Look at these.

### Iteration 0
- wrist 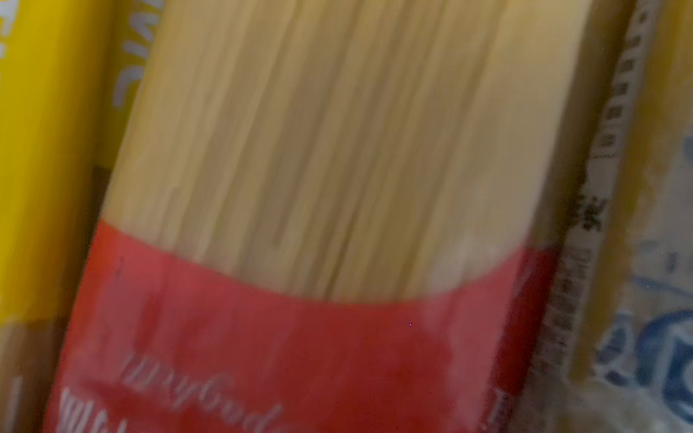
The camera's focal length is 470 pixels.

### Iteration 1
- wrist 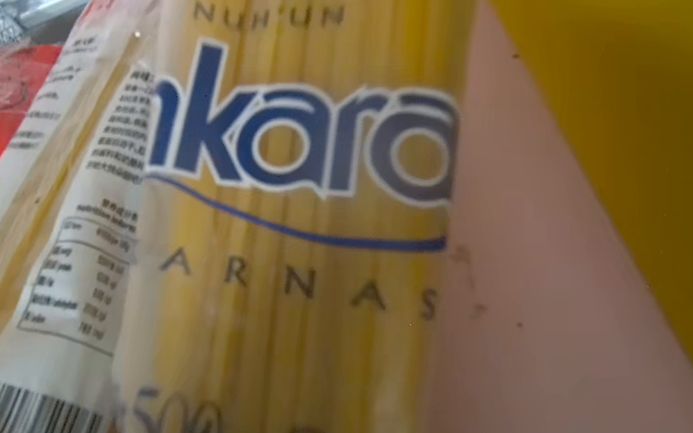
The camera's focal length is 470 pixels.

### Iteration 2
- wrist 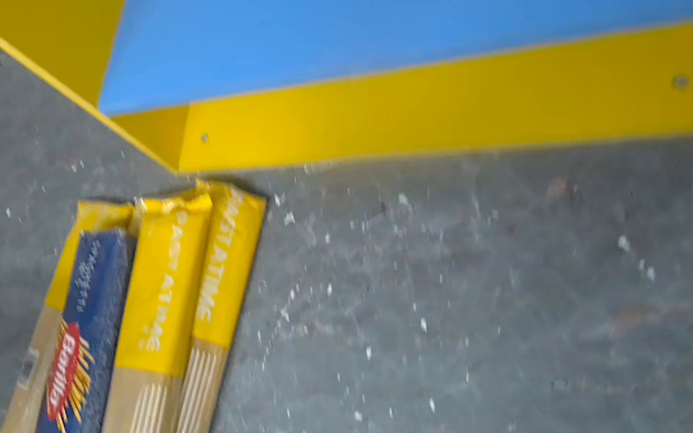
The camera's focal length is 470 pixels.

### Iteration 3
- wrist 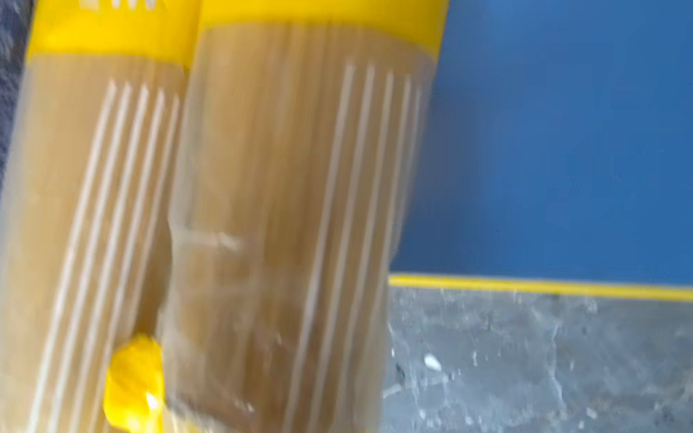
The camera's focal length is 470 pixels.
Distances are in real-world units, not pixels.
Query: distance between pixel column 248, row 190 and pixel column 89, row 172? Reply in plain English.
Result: The 3D distance between pixel column 248, row 190 and pixel column 89, row 172 comes to 57mm.
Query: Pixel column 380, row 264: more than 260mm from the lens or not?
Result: nope
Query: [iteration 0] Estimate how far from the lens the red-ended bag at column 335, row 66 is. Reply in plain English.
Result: The depth of the red-ended bag at column 335, row 66 is 79mm.
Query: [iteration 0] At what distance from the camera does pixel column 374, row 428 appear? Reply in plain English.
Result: The z-distance from the camera to pixel column 374, row 428 is 80mm.
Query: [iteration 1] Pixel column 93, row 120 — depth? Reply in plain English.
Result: Looking through the camera, pixel column 93, row 120 is about 137mm away.
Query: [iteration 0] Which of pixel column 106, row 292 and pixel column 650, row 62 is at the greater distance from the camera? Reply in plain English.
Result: Between pixel column 650, row 62 and pixel column 106, row 292, the one that lies farther from the camera is pixel column 650, row 62.
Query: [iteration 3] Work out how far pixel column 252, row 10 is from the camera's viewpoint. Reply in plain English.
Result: Pixel column 252, row 10 sits 131mm from the camera.
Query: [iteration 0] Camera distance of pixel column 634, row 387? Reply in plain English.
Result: Measured from the camera, pixel column 634, row 387 is 115mm away.
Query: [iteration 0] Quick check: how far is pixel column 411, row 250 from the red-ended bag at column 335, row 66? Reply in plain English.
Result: Pixel column 411, row 250 and the red-ended bag at column 335, row 66 are 32mm apart.
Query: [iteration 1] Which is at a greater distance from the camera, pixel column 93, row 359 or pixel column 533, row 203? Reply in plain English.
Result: Of pixel column 93, row 359 and pixel column 533, row 203, the more distant from the viewpoint is pixel column 533, row 203.
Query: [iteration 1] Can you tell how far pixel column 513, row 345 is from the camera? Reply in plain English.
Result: The camera is separated from pixel column 513, row 345 by 128mm.
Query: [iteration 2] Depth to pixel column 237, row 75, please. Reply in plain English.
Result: The distance from the camera to pixel column 237, row 75 is 360mm.
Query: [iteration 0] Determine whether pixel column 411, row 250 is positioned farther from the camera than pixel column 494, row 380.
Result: nope
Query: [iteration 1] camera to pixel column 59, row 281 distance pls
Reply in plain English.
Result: Looking through the camera, pixel column 59, row 281 is about 108mm away.
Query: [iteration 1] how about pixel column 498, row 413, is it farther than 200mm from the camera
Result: nope
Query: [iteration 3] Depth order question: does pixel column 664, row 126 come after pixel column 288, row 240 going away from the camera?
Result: yep
